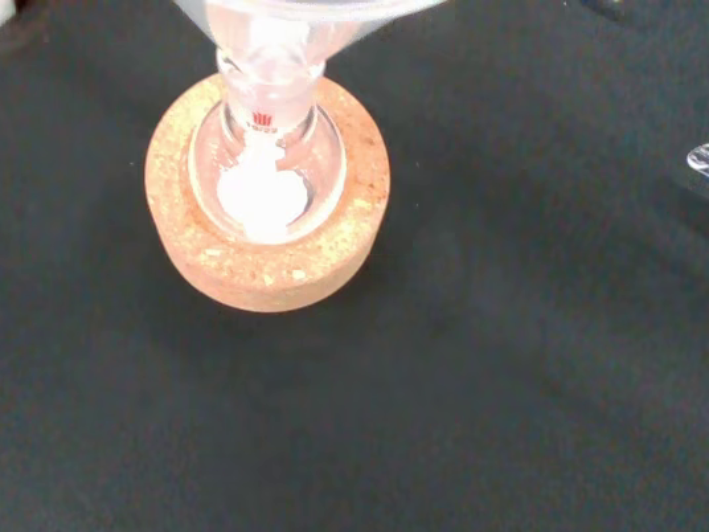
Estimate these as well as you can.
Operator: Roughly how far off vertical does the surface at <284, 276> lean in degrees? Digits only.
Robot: 78
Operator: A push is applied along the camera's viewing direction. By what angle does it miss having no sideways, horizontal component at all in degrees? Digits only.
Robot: 21
